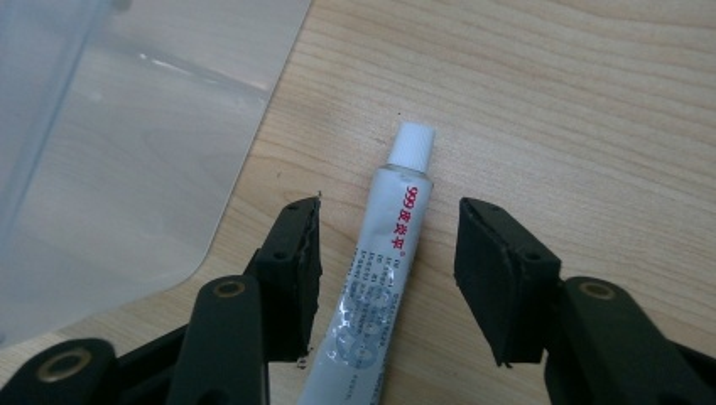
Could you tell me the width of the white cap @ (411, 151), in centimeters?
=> Somewhere near 1.4 cm.
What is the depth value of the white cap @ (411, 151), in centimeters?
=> About 13.5 cm.
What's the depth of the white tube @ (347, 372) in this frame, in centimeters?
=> Estimated at 12.7 cm.
